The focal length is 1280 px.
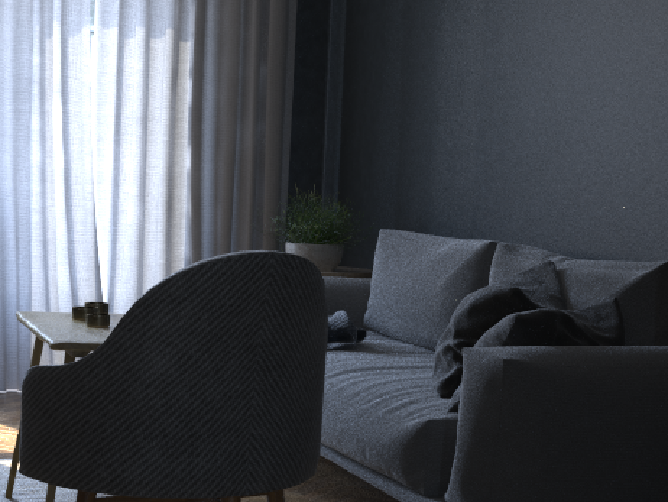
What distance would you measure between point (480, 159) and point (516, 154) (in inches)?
10.4

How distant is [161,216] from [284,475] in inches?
137

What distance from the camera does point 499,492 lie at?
2.81 meters

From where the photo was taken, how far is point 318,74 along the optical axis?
6.20m

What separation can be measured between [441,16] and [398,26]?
0.41 metres

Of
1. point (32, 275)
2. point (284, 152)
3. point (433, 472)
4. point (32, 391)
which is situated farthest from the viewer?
point (284, 152)

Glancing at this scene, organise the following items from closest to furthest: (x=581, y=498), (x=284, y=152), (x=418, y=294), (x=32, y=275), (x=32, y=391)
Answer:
(x=32, y=391) → (x=581, y=498) → (x=418, y=294) → (x=32, y=275) → (x=284, y=152)

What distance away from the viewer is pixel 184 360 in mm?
2285

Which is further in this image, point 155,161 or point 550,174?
point 155,161

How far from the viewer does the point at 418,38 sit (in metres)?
5.27

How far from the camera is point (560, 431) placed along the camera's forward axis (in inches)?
110

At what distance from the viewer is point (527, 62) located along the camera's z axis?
14.6 ft

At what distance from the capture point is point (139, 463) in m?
2.30

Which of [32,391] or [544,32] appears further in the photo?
[544,32]

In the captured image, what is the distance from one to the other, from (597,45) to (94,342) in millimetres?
1934

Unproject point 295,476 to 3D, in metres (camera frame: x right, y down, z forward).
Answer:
(-0.07, 0.43, 2.47)

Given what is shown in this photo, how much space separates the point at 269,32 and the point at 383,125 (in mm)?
747

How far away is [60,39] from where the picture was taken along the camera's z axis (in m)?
5.57

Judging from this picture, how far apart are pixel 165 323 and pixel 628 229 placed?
6.56 feet

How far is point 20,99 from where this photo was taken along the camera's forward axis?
5.47 metres

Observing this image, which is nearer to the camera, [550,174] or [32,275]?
[550,174]

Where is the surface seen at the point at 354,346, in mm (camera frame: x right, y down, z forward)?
(66, 312, 4226)

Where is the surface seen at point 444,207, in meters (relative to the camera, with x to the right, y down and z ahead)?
(0.42, -0.17, 5.02)
